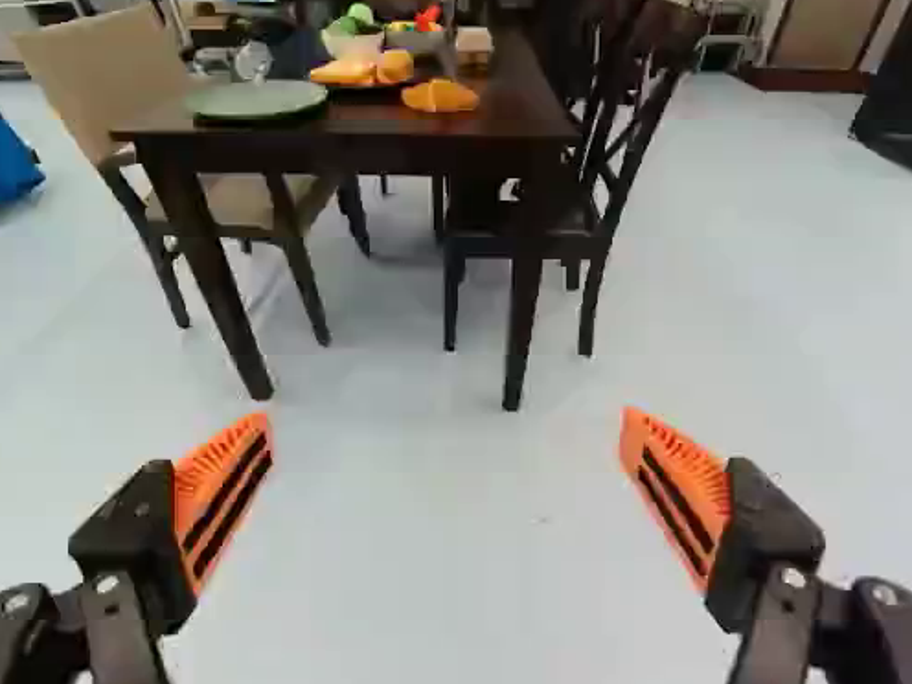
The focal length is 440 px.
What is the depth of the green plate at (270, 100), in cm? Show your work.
Actual size ≈ 24.8 cm
Edges: (186, 104), (326, 98)
Apparent size = √((326 - 186)² + (104 - 98)²) = 140 px
Depth = focal length · actual size / apparent size = 440 · 24.8 / 140 = 77.9 cm
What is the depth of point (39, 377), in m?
1.25
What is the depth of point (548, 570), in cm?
88.9
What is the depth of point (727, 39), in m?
3.98
